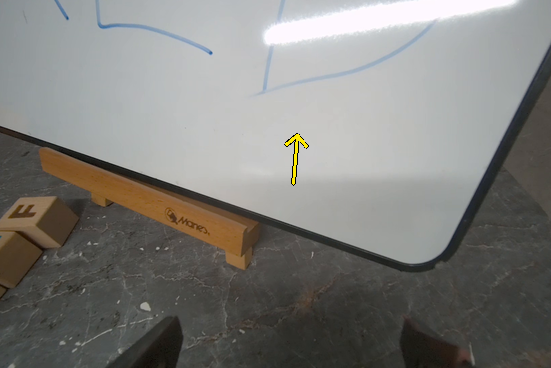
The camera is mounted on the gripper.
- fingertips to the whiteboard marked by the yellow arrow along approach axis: 3.0 inches.
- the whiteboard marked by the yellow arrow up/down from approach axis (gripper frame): 2.3 inches up.
